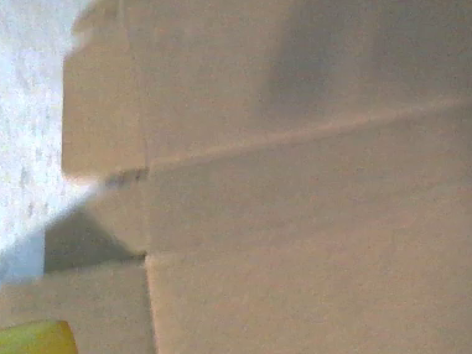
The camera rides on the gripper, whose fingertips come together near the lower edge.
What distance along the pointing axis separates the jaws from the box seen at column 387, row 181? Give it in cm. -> Counting only the direction the gripper points, the box seen at column 387, row 181 is ahead of the jaw tips by 15.5 cm.
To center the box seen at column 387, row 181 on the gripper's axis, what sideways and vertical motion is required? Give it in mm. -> The sideways and vertical offset from the gripper's axis to the box seen at column 387, row 181 is 37 mm to the right and 44 mm down.
